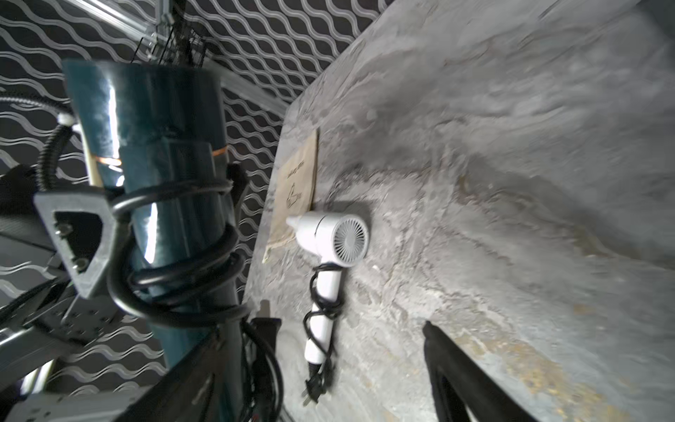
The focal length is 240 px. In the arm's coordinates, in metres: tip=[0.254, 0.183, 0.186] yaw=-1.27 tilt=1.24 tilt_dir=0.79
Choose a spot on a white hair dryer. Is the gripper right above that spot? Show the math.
White hair dryer: at (340, 238)
Spot straight below the gripper: (508, 349)
Error right in the image ≈ -0.142 m
Error up in the image ≈ 0.122 m
Image right, in the arm's axes = (cos(yaw), sin(yaw)) = (cos(-1.27), sin(-1.27)) = (0.296, -0.955)
Image up, in the arm's axes = (-sin(yaw), cos(yaw)) = (0.955, 0.296)
Move = error right × image right + error up × image up = -0.142 × (0.296, -0.955) + 0.122 × (0.955, 0.296) = (0.074, 0.172) m
Target = tip + move = (0.254, 0.183) + (0.074, 0.172) = (0.328, 0.355) m
Distance to move = √(0.074² + 0.172²) = 0.187 m
Lined up (within 0.02 m)? 0.187 ≥ 0.02, so no
